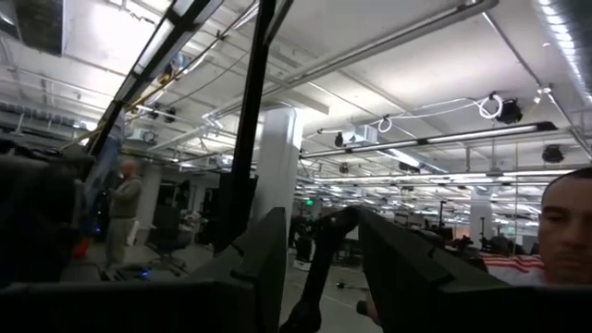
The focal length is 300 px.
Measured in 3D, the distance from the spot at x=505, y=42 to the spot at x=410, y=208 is 3.08 meters.
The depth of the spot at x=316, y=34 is 2.74 meters.
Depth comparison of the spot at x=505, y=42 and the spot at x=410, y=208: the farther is the spot at x=410, y=208.
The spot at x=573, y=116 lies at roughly 3.36 meters from the camera.
